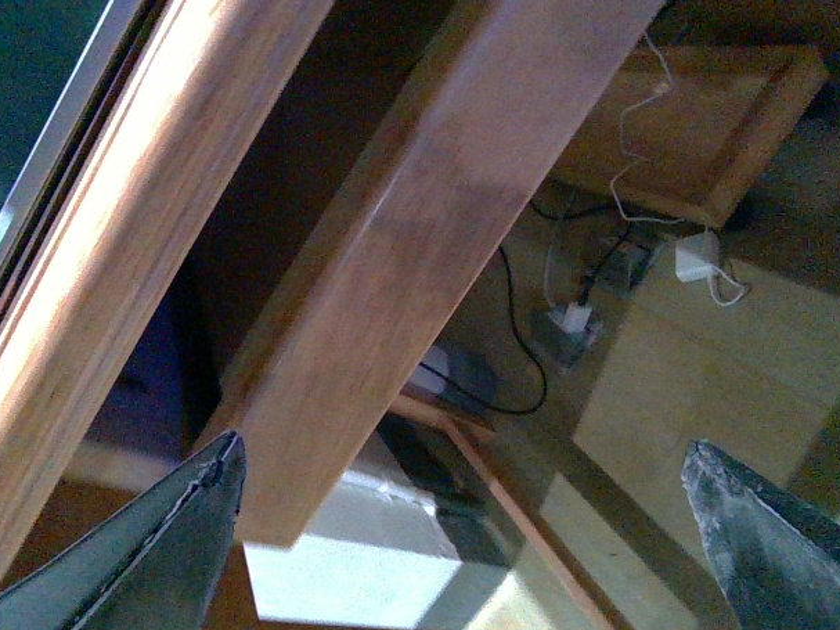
Operator: need the TCP aimed at the pale wooden board seen at (216, 61), camera frame up or down?
Robot: up
Operator: Is the pale wooden board seen at (216, 61) left or right of the gripper, and by how much (centimeters)? Roughly is fine. Digits only. Positive means right.
Robot: -5
Operator: Compute the distance along the gripper's forward axis from the finger tips to the pale wooden board seen at (216, 61). I need it in centimeters. Roughly is fine. Digits only.
Robot: 6
